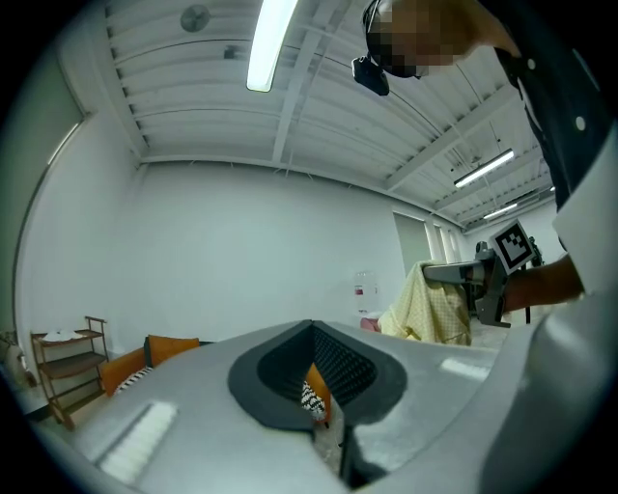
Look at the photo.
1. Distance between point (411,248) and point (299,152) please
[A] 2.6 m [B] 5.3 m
[A] 2.6 m
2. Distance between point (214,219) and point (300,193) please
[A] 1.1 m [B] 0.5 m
[A] 1.1 m
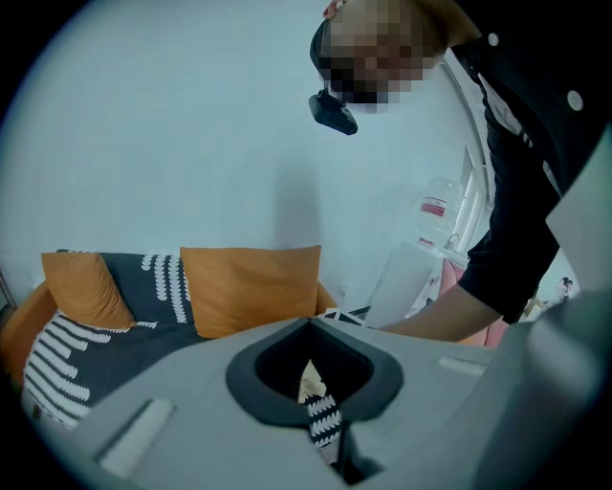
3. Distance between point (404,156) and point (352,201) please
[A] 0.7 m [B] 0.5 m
[B] 0.5 m
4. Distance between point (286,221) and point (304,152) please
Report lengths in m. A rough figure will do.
0.3 m.
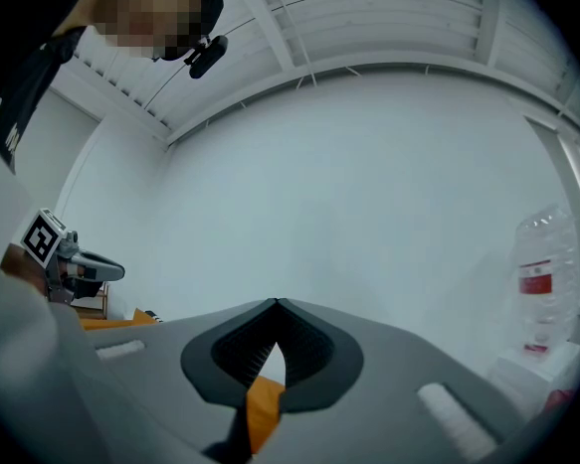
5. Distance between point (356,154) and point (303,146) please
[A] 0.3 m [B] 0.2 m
[A] 0.3 m
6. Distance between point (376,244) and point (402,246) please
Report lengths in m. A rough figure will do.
0.1 m.
